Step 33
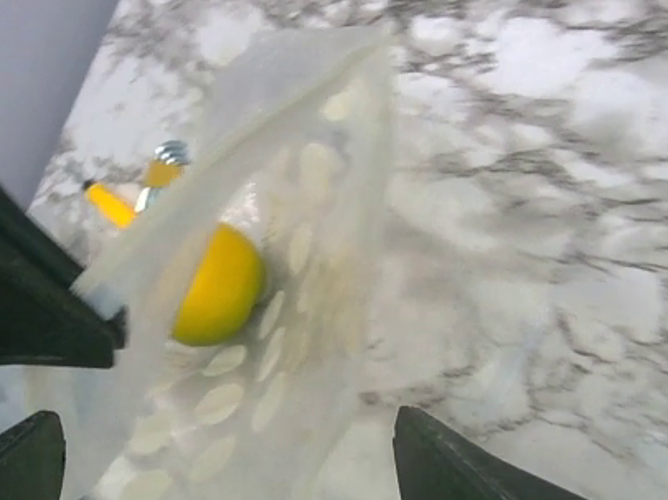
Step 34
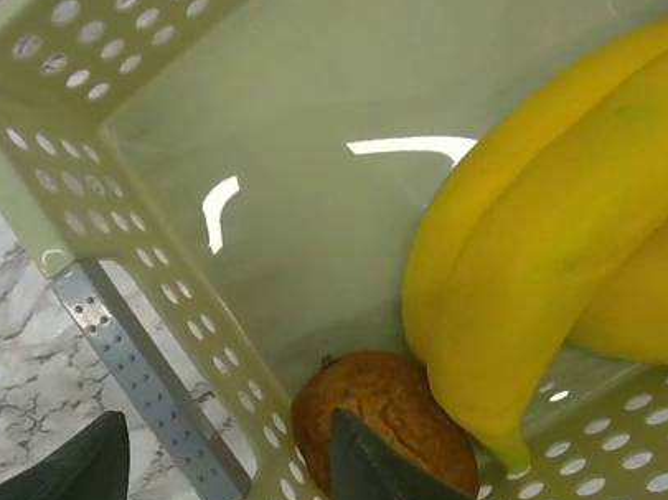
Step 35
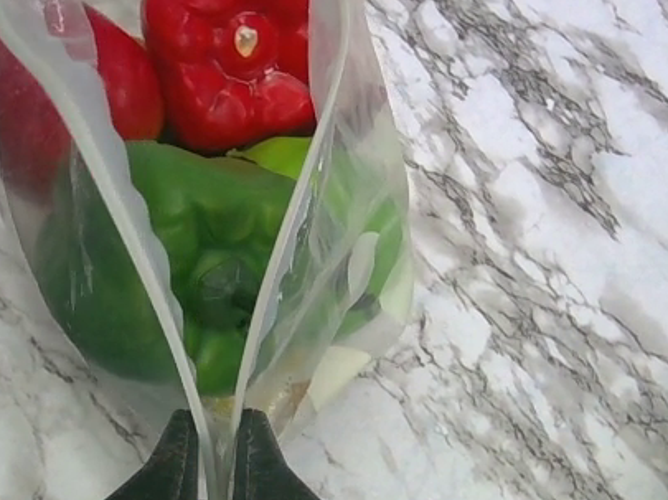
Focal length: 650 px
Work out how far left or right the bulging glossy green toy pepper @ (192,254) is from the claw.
Left by 0.9 cm
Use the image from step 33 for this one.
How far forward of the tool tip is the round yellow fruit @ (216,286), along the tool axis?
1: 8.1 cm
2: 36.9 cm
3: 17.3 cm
3
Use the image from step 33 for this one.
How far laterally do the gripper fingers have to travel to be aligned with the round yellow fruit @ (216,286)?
Left by 1.3 cm
